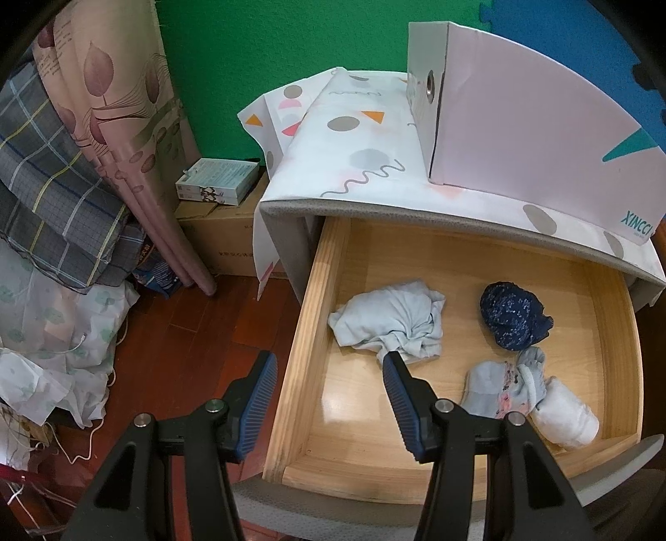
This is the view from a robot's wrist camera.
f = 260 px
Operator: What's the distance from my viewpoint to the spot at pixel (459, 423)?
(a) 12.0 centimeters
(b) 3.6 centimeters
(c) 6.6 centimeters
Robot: (c)
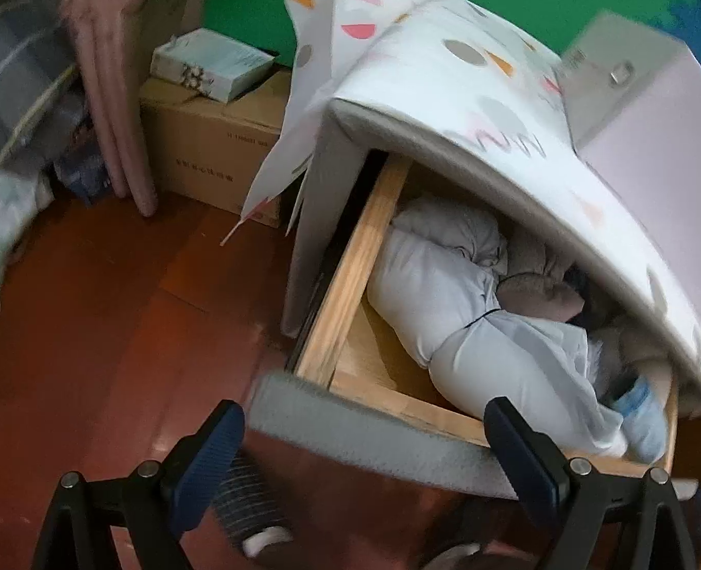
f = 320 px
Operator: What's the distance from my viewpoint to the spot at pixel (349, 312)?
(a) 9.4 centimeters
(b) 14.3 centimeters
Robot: (b)
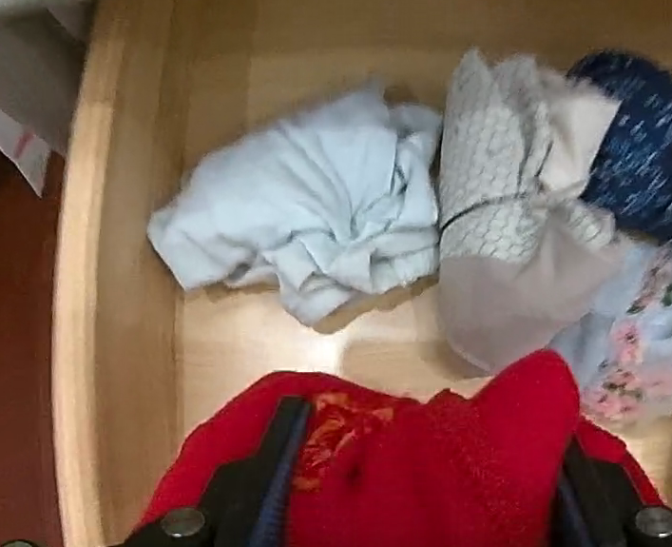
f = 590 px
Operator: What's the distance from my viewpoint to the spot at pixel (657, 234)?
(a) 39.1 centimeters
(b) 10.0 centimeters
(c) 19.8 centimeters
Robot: (c)
